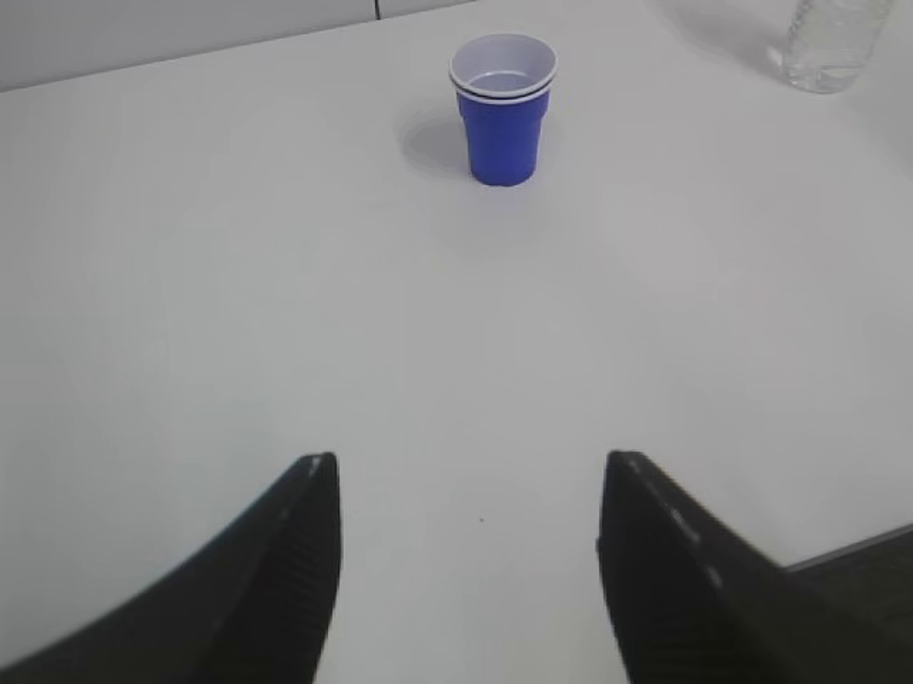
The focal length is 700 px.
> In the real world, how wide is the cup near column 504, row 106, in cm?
Approx. 6.0 centimeters.
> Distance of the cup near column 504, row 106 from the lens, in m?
Approx. 0.455 meters.
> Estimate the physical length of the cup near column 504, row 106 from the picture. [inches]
Approx. 4.1 inches.
